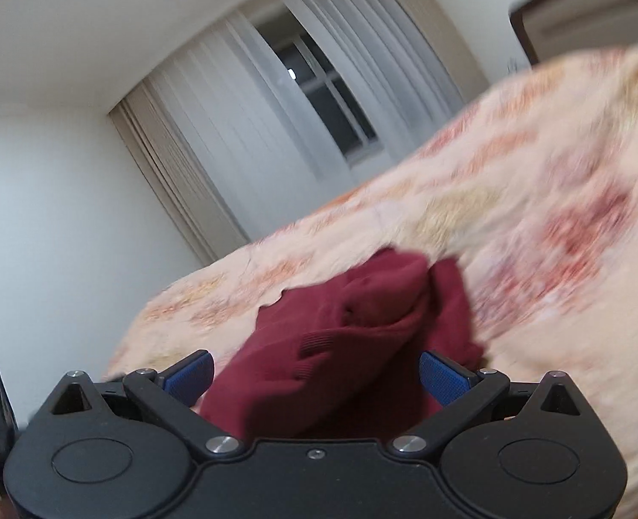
**farther from camera: point x=455, y=237 than point x=218, y=108? (Y/N)**
N

**farther from camera: point x=325, y=183 than point x=121, y=221? (Y/N)**
Y

**farther from camera: point x=115, y=97 than point x=459, y=19? (Y/N)**
Y

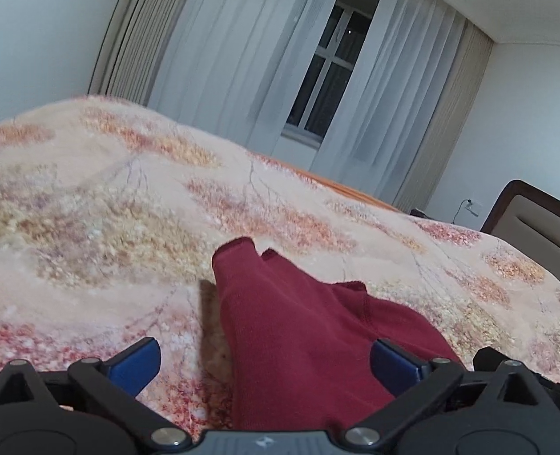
**farther from camera: point x=501, y=37 than point x=117, y=253? (Y/N)**
Y

**farther from camera: point x=315, y=47 than point x=425, y=299? (Y/N)**
Y

**farther from camera: point x=378, y=81 than point x=45, y=54? (Y/N)**
Y

